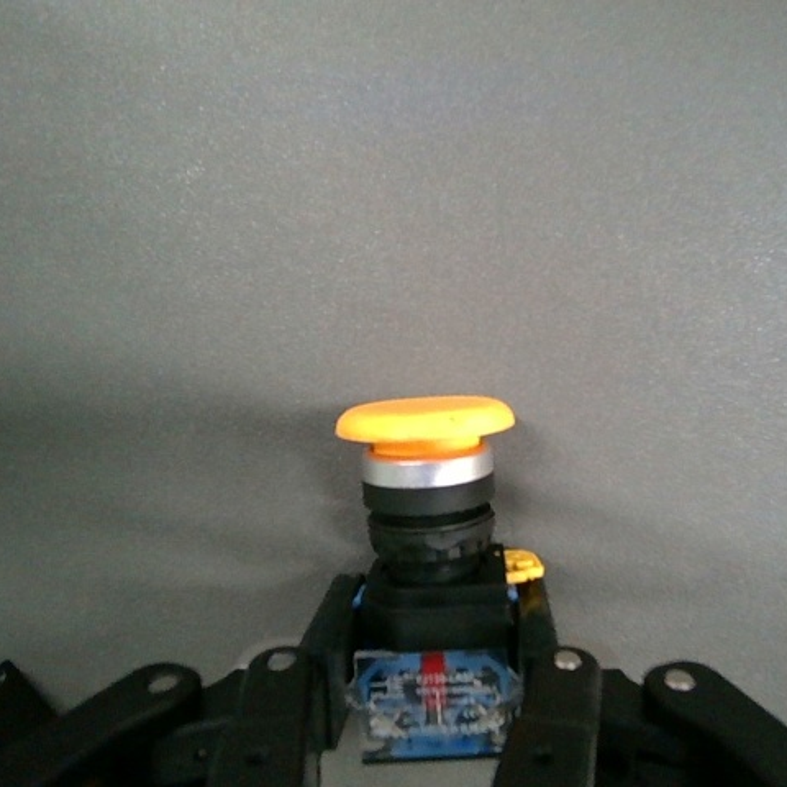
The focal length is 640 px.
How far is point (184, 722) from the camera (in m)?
0.11
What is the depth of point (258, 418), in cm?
16.1
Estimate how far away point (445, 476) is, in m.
0.13
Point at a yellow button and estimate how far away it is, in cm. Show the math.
Pixel: (427, 427)
Edge pixels: (336, 427), (509, 427)
Span in the image = 509 - 336 = 173 px
True span ≈ 3.7 cm
Distance = focal length × true span / span in the image = 640 × 3.7 / 173 = 13.7 cm
